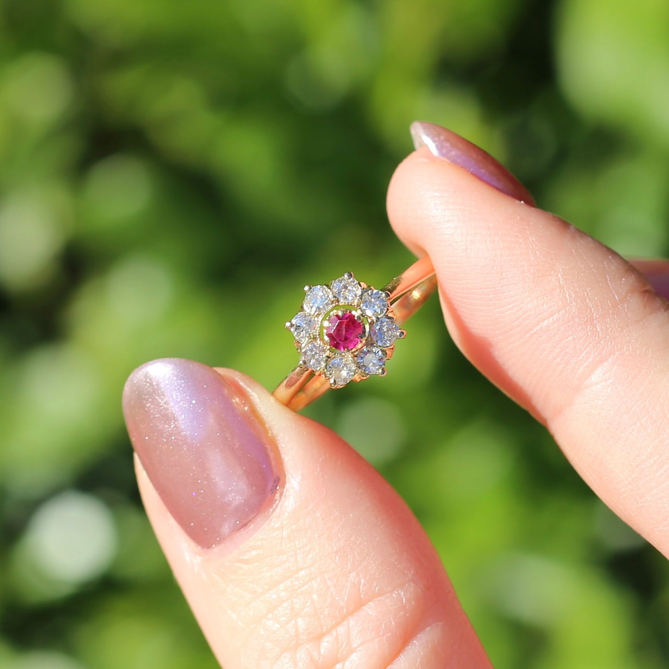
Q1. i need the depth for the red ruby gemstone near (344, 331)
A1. 9.8 centimetres

